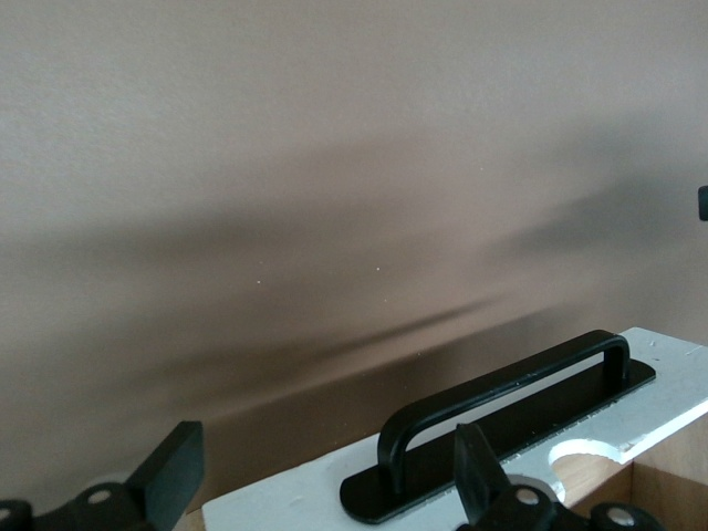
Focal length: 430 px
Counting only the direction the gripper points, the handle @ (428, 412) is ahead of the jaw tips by 3.3cm.
